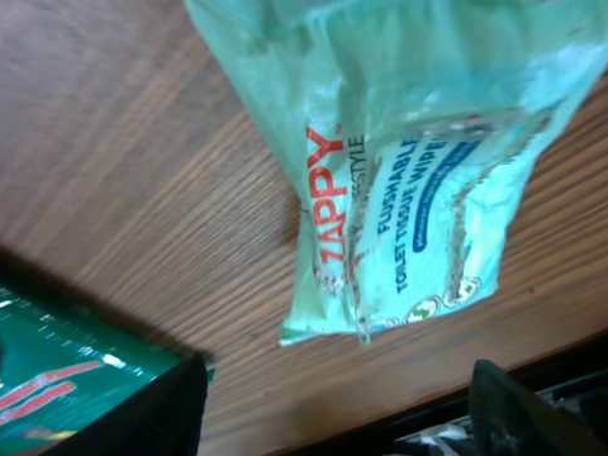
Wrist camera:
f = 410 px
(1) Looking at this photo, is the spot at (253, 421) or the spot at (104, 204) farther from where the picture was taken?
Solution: the spot at (253, 421)
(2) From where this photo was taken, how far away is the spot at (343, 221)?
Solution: approx. 8.3 cm
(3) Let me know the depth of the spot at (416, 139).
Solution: approx. 7.0 cm
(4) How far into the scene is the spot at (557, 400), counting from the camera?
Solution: approx. 27.1 cm
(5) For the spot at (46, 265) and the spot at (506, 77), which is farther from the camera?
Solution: the spot at (46, 265)
